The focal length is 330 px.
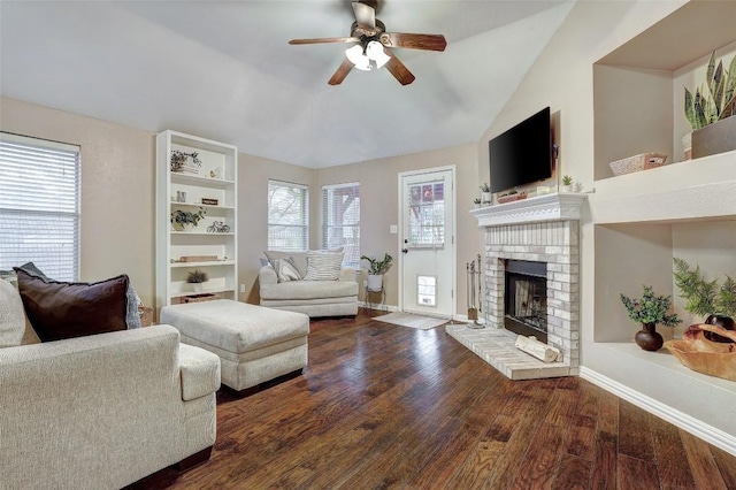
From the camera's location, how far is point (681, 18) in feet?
6.86

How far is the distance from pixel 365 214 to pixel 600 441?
4.18m

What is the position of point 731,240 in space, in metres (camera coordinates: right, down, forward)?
(2.50, -0.03, 2.29)

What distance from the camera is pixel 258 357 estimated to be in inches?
93.4

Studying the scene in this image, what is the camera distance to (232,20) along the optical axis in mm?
2879

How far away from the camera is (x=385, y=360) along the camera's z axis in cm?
300

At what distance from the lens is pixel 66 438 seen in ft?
4.01

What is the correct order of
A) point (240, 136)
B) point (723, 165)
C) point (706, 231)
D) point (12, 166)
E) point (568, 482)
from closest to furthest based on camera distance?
point (568, 482) < point (723, 165) < point (706, 231) < point (12, 166) < point (240, 136)

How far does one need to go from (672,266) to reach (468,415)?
2.07 meters

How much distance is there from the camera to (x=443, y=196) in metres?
4.71

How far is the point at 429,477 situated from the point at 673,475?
44.0 inches

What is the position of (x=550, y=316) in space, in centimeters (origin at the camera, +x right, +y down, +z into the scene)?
(157, 62, 287)

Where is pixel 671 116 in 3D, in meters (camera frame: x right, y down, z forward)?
(2.43, -1.03, 2.68)

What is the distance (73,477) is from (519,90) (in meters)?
4.35

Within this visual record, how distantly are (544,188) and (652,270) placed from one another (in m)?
1.03

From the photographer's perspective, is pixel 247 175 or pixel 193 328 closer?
pixel 193 328

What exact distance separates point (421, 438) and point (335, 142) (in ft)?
14.2

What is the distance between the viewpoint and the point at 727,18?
2088 millimetres

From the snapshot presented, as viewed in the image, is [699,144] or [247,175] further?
[247,175]

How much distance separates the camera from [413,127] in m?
4.47

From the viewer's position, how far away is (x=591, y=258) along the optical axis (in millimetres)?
2574

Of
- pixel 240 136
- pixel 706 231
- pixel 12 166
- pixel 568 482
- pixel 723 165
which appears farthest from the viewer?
pixel 240 136
